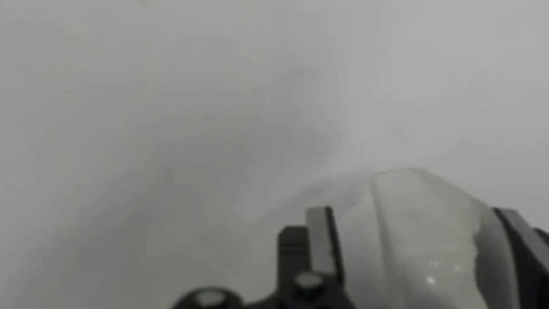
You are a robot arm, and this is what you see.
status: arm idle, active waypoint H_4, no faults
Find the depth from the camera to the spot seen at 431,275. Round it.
15 centimetres
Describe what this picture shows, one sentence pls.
A blurry close-up of a plain pale grey surface, with dark gripper parts along the bottom and a whitish translucent piece at the lower right.
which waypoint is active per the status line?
The active waypoint is H_4.
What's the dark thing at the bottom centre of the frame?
part of the gripper
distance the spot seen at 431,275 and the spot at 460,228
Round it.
2 centimetres
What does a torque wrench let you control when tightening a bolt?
how much torque is applied
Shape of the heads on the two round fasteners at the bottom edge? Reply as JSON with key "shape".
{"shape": "round"}
